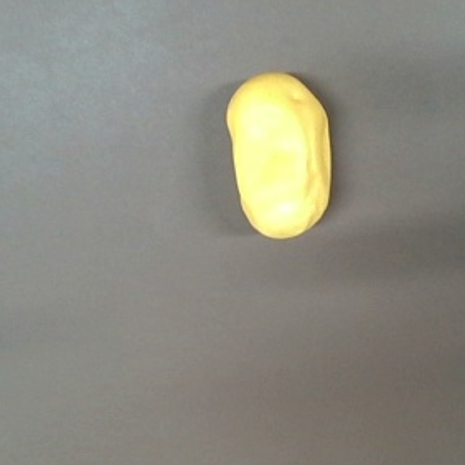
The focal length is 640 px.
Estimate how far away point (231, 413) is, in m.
0.455
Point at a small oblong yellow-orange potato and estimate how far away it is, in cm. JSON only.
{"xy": [276, 119], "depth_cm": 33.8}
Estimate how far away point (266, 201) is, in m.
0.353
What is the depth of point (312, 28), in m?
0.373
